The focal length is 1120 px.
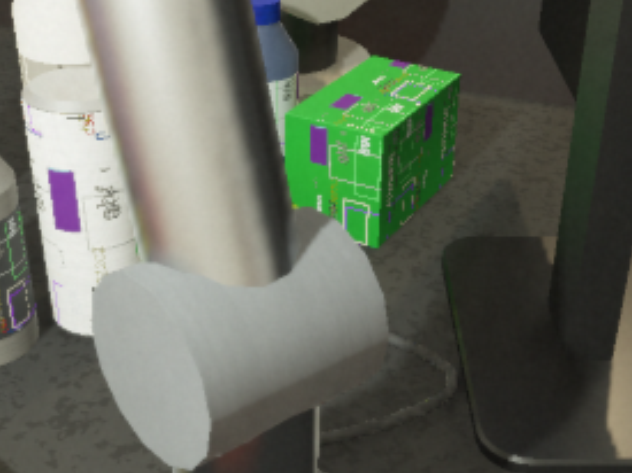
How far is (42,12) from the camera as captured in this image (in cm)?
63.1

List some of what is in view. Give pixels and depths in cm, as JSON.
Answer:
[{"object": "box", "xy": [373, 145], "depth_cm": 66.9}, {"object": "can", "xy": [76, 191], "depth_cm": 56.4}]

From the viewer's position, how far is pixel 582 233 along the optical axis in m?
0.548

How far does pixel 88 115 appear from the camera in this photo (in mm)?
546

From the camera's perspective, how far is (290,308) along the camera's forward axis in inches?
14.36

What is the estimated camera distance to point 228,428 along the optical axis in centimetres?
35.5

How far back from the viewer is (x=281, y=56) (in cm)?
75.1

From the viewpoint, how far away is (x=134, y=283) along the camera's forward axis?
35.7cm

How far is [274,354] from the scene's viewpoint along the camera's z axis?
1.177 feet
